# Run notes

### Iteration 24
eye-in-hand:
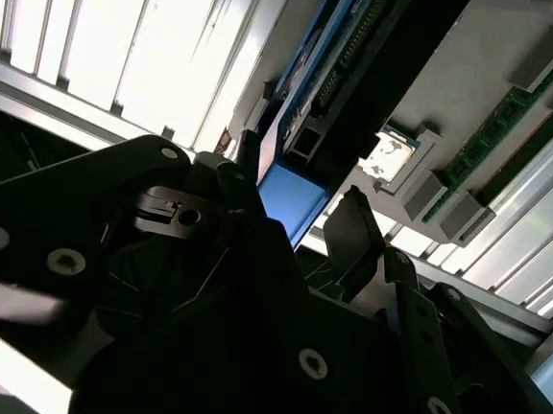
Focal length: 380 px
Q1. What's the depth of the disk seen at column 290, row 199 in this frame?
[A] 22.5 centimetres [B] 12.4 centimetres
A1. [B] 12.4 centimetres


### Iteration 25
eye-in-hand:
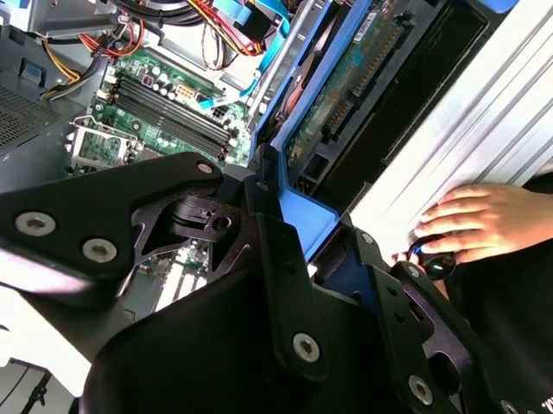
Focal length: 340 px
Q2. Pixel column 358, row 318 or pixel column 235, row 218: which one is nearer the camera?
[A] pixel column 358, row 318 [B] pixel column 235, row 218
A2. [A] pixel column 358, row 318

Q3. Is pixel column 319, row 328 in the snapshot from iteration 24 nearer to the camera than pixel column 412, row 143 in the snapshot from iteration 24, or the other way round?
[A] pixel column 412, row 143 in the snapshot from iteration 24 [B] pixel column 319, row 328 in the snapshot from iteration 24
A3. [B] pixel column 319, row 328 in the snapshot from iteration 24

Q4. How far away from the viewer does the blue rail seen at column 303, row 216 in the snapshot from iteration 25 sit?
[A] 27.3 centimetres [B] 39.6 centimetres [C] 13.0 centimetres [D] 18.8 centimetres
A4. [C] 13.0 centimetres

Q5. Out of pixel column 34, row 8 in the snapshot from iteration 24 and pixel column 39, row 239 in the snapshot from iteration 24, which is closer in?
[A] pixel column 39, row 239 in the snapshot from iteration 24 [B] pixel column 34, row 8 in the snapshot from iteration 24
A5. [A] pixel column 39, row 239 in the snapshot from iteration 24

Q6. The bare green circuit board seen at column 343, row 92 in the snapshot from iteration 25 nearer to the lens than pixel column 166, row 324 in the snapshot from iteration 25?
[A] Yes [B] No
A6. [B] No

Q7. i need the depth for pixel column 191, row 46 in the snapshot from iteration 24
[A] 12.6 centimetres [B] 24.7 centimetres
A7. [B] 24.7 centimetres

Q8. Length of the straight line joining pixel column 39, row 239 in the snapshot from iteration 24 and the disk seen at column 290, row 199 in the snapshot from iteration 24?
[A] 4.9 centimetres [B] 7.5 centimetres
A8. [B] 7.5 centimetres

